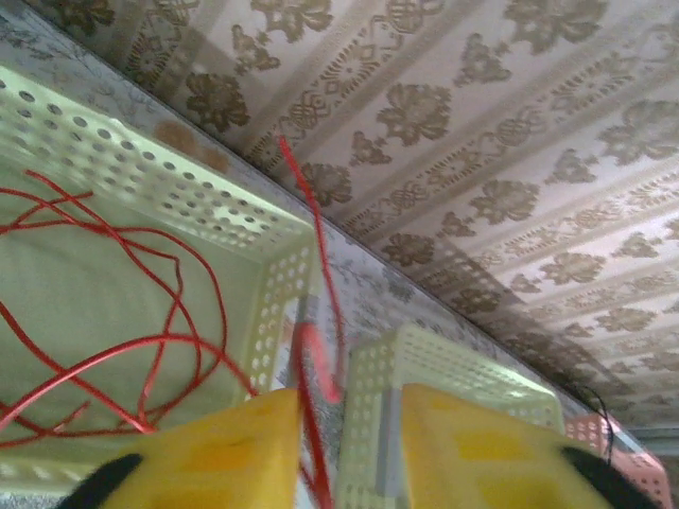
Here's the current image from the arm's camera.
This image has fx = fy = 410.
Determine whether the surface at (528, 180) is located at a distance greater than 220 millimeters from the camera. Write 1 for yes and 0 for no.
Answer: 1
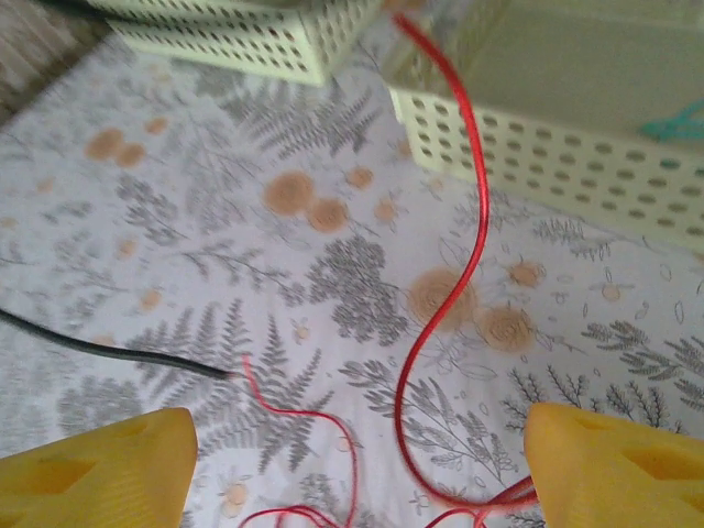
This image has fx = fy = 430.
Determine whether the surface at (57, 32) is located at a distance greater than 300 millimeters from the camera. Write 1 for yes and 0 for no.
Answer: 1
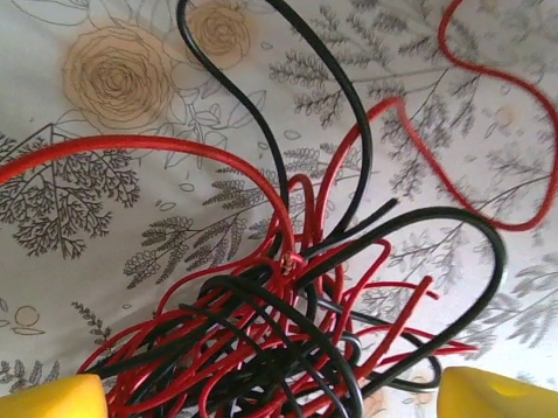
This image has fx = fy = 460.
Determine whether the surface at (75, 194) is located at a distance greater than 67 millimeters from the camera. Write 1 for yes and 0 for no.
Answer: 1
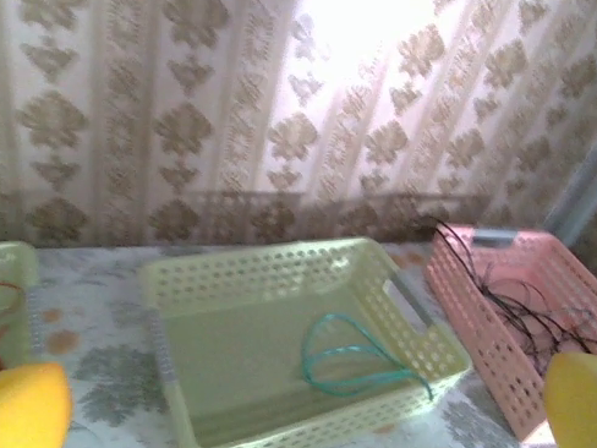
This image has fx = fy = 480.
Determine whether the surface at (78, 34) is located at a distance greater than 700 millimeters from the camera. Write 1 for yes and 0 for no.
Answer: 0
